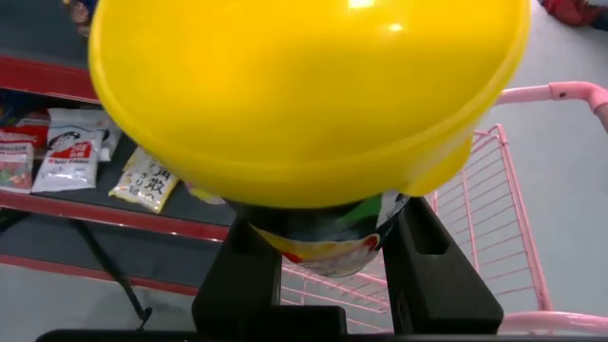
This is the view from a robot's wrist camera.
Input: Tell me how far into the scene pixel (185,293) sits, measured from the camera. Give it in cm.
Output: Its depth is about 104.1 cm.
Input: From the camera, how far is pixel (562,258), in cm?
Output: I'd say 138.5 cm.
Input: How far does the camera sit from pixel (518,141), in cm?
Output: About 171.2 cm from the camera.
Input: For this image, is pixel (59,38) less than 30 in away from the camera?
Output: yep
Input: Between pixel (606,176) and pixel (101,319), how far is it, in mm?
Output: That's roughly 2410 mm.
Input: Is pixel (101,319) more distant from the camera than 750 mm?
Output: yep
